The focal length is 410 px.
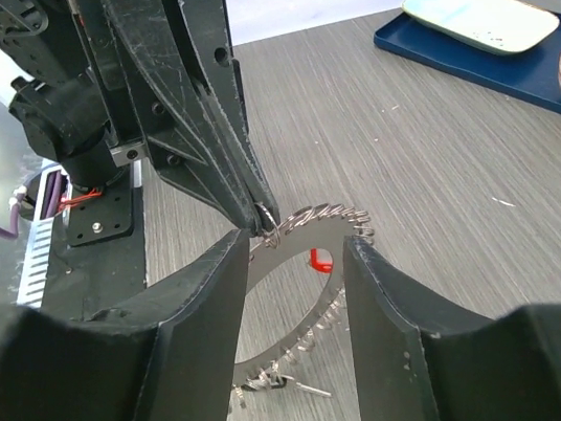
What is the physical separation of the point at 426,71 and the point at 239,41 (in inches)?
12.75

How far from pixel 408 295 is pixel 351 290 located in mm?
37

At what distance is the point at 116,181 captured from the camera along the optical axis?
0.489m

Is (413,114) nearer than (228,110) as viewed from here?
No

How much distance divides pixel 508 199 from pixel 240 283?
0.376 m

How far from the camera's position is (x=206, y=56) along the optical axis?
18.4 centimetres

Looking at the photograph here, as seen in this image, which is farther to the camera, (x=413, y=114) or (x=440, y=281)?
(x=413, y=114)

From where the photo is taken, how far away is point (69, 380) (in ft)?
0.146

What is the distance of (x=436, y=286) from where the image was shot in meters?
0.368

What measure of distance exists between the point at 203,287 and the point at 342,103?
19.05 inches

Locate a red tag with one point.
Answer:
(317, 262)

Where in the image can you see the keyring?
(284, 274)

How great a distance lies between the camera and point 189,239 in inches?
17.18

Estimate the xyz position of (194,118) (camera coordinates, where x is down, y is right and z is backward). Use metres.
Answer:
(-0.040, -0.038, -0.181)

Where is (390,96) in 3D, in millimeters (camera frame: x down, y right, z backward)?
(-152, 148, -537)

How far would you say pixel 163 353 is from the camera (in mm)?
63

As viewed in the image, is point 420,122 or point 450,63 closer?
point 420,122

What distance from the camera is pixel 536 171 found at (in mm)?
432

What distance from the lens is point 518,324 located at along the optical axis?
0.037 meters
